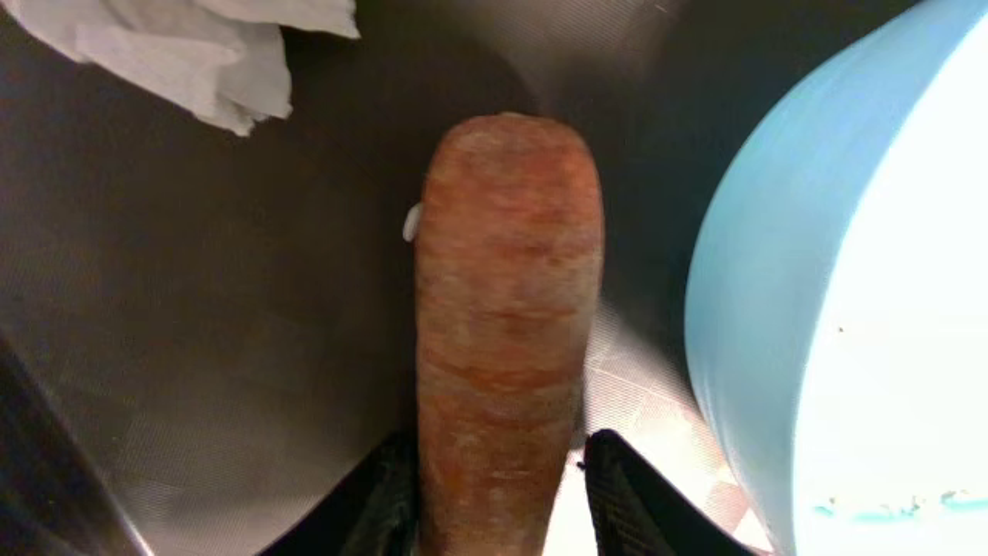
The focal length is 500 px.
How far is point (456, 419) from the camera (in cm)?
7.3
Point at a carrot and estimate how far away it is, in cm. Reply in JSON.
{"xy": [510, 241], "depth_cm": 6.5}
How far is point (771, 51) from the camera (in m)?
0.089
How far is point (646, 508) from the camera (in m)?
0.065
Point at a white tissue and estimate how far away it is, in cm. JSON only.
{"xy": [196, 48], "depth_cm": 5.9}
